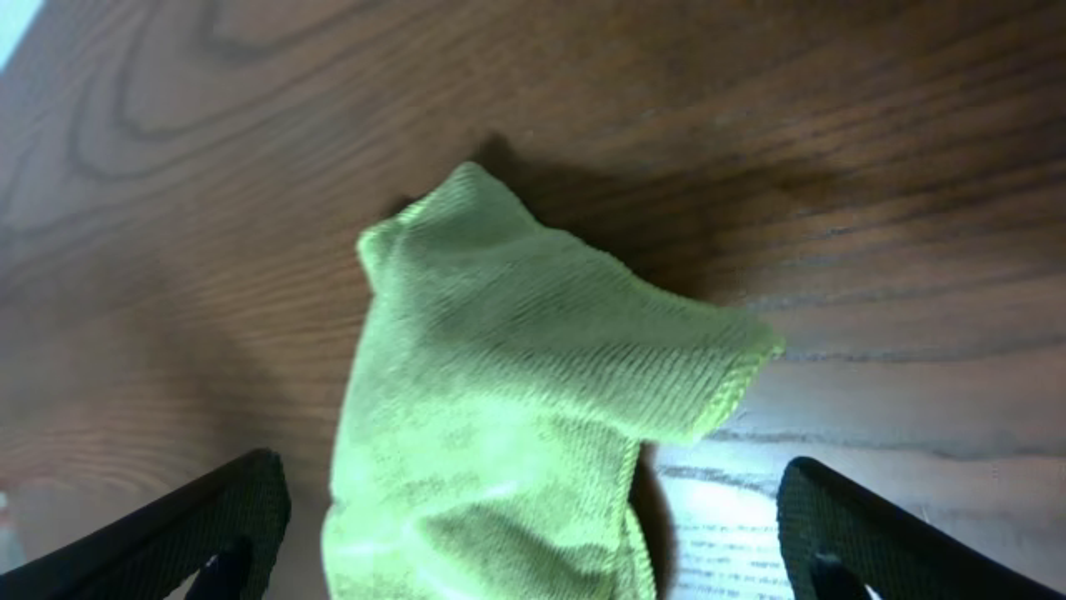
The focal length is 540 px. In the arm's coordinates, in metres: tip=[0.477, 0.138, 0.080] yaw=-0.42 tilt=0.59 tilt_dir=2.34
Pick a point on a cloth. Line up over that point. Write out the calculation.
Cloth: at (538, 364)
Going straight down, the gripper lands at: (604, 426)
Offset right in the image: about -0.019 m
Offset up in the image: about 0.010 m
Image right, in the arm's axes = (cos(yaw), sin(yaw)) = (cos(-0.42), sin(-0.42)) = (0.913, -0.408)
Image up, in the arm's axes = (-sin(yaw), cos(yaw)) = (0.408, 0.913)
Move = offset right * image right + offset up * image up = -0.019 * (0.913, -0.408) + 0.010 * (0.408, 0.913) = (-0.013, 0.017) m
New position = tip + move = (0.477, 0.138) + (-0.013, 0.017) = (0.464, 0.155) m
Length of the move = sqrt((-0.013)^2 + 0.017^2) = 0.021 m
Lined up already (within 0.02 m)? 0.021 >= 0.02, so no
